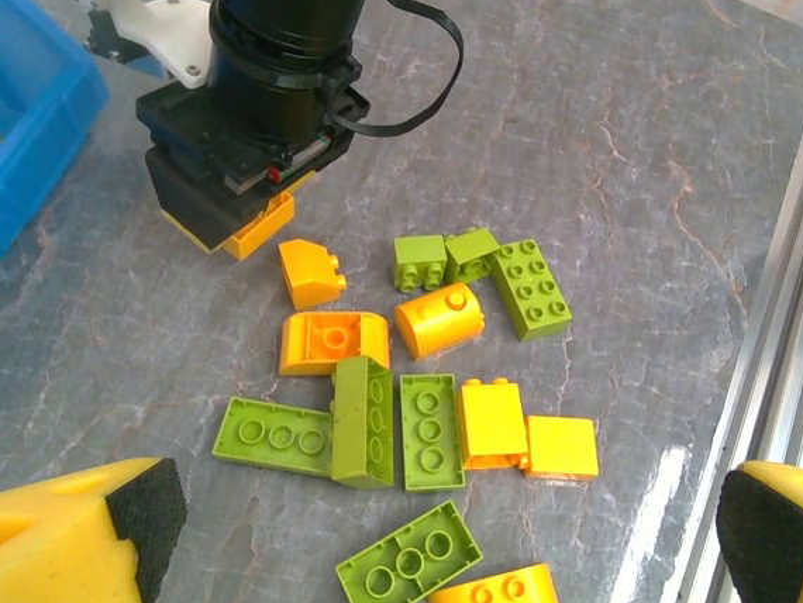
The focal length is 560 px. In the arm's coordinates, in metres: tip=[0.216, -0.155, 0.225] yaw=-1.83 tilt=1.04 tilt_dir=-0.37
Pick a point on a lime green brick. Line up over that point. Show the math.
Lime green brick: at (364, 395)
Where the gripper would land: (384, 586)
Offset right in the picture ≈ -0.017 m
Offset up in the picture ≈ 0.087 m
Picture right, in the arm's axes = (cos(yaw), sin(yaw)) = (cos(-1.83), sin(-1.83)) = (-0.256, -0.967)
Picture up, in the arm's axes = (-sin(yaw), cos(yaw)) = (0.967, -0.256)
Move = offset right · picture right + offset up · picture up = -0.017 · (-0.256, -0.967) + 0.087 · (0.967, -0.256) = (0.088, -0.006) m
Target = tip + move = (0.216, -0.155) + (0.088, -0.006) = (0.304, -0.161) m
Length of the move = √(0.088² + (-0.006)²) = 0.088 m
Lined up before the move (within 0.02 m)? 0.088 ≥ 0.02, so no
